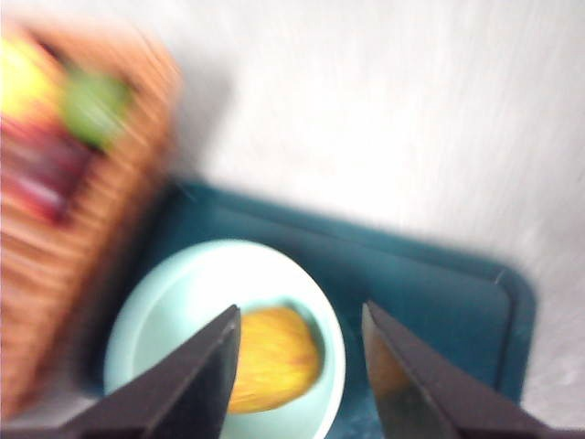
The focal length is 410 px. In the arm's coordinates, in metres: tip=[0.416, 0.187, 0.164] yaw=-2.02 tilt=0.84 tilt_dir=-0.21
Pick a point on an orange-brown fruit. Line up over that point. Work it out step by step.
Orange-brown fruit: at (271, 357)
Where the gripper would land: (346, 355)
Offset right in the picture ≈ -0.040 m
Offset up in the picture ≈ 0.001 m
Picture right, in the arm's axes = (cos(yaw), sin(yaw)) = (cos(-2.02), sin(-2.02)) = (-0.434, -0.901)
Picture up, in the arm's axes = (-sin(yaw), cos(yaw)) = (0.901, -0.434)
Move = offset right × picture right + offset up × picture up = -0.040 × (-0.434, -0.901) + 0.001 × (0.901, -0.434) = (0.018, 0.036) m
New position = tip + move = (0.416, 0.187) + (0.018, 0.036) = (0.434, 0.223) m
Distance to move = √(0.018² + 0.036²) = 0.040 m
Lined up before the move (within 0.02 m)? 0.040 ≥ 0.02, so no
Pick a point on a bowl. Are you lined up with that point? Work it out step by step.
Bowl: at (184, 310)
Where the gripper would land: (346, 355)
Offset right in the picture ≈ -0.100 m
Offset up in the picture ≈ 0.030 m
Picture right, in the arm's axes = (cos(yaw), sin(yaw)) = (cos(-2.02), sin(-2.02)) = (-0.434, -0.901)
Picture up, in the arm's axes = (-sin(yaw), cos(yaw)) = (0.901, -0.434)
Move = offset right × picture right + offset up × picture up = -0.100 × (-0.434, -0.901) + 0.030 × (0.901, -0.434) = (0.070, 0.077) m
New position = tip + move = (0.416, 0.187) + (0.070, 0.077) = (0.486, 0.264) m
Distance to move = √(0.070² + 0.077²) = 0.104 m
Lined up (within 0.02 m)? 0.104 ≥ 0.02, so no
